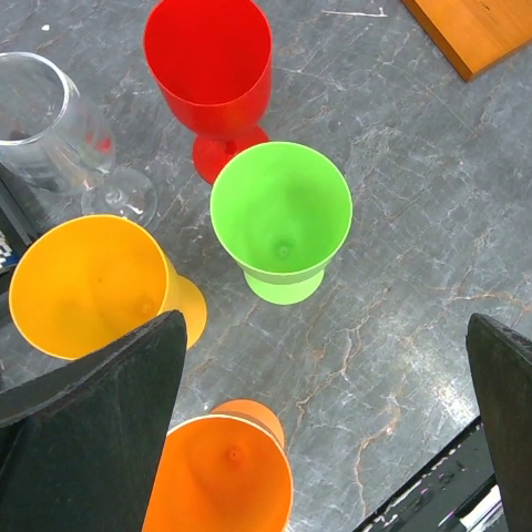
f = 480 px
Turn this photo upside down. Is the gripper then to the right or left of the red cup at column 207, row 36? left
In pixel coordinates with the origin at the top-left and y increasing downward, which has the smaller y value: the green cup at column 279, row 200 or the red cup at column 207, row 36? the red cup
